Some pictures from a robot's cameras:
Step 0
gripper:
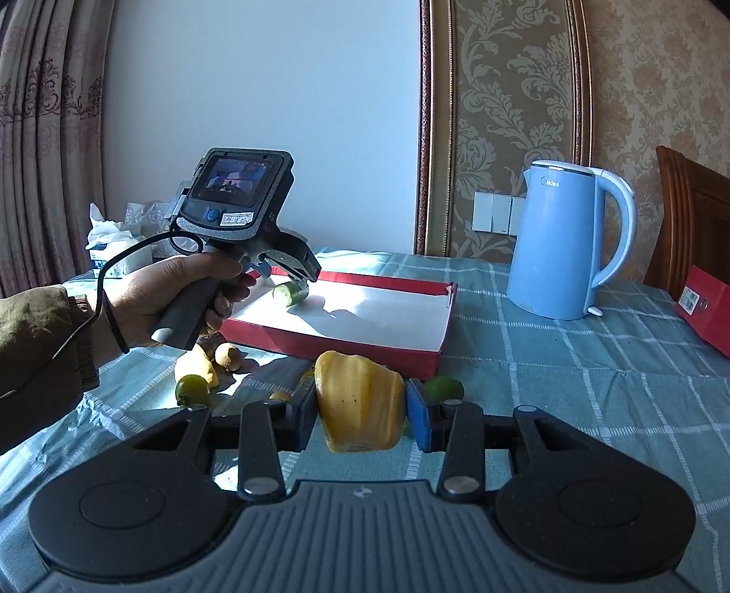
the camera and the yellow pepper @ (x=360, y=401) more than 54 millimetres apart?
yes

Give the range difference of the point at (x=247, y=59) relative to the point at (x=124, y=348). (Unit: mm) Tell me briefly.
Around 548 millimetres, I think.

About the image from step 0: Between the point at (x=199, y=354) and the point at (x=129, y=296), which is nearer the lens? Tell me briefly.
Closer: the point at (x=129, y=296)

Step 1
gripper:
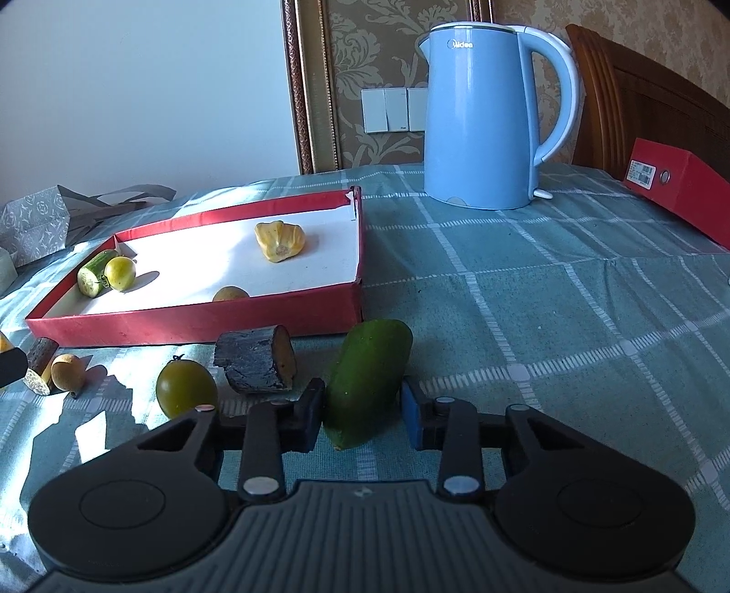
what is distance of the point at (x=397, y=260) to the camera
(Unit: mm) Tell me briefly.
It's 287 millimetres away.

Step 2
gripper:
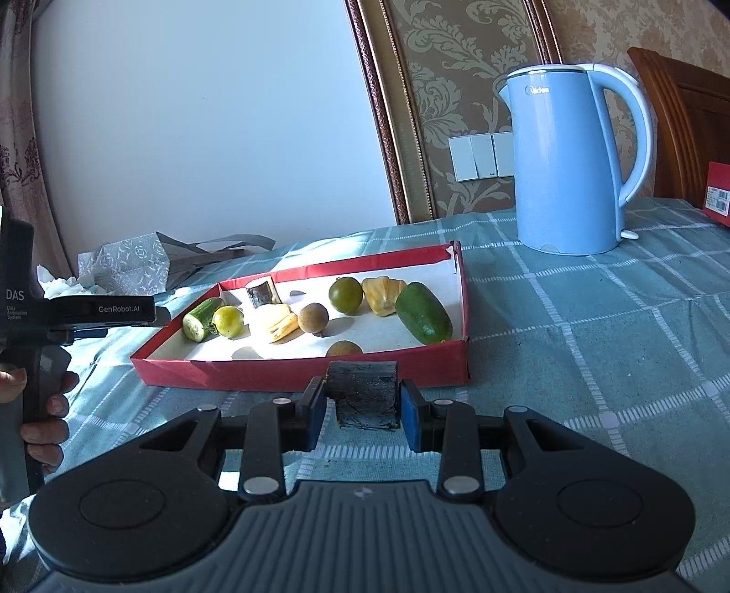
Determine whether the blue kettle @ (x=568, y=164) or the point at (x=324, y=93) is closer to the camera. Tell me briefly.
The blue kettle @ (x=568, y=164), by the look of it.

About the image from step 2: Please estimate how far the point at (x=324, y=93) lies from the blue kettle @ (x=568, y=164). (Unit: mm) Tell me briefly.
It's about 538 millimetres.

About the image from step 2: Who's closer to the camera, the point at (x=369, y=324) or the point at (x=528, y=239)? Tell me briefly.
The point at (x=369, y=324) is nearer.

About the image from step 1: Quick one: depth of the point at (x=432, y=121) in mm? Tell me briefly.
Looks like 376 millimetres.

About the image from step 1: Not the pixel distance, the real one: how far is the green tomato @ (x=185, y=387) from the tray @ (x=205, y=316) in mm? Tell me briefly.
My estimate is 58 millimetres.

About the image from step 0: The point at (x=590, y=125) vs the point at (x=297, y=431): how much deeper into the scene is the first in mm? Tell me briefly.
I'd say 487 millimetres.

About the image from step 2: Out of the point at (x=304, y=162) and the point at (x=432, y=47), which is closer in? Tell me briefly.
It's the point at (x=432, y=47).

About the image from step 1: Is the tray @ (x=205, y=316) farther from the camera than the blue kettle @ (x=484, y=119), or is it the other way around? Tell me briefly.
Looks like the blue kettle.

